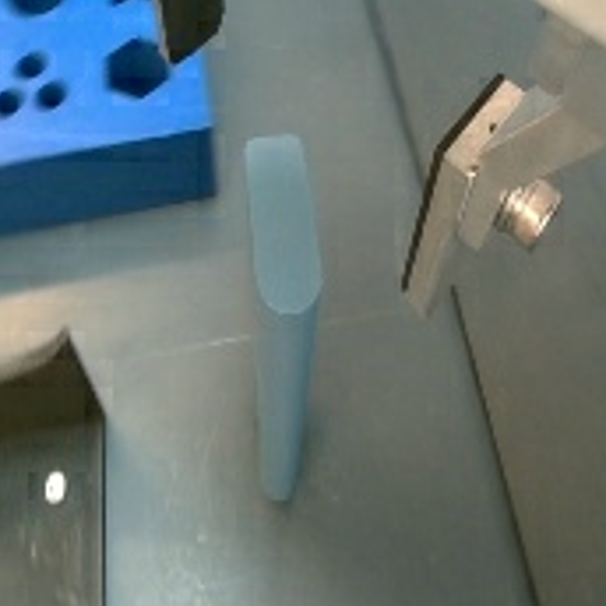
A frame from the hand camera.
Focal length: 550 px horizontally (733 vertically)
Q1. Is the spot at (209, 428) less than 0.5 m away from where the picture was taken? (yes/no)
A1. Yes

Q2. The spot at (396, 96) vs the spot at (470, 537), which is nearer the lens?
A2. The spot at (470, 537) is closer to the camera.

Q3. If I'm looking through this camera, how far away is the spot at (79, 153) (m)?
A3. Close to 0.307 m.

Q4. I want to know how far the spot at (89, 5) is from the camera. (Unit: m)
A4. The depth is 0.354 m.

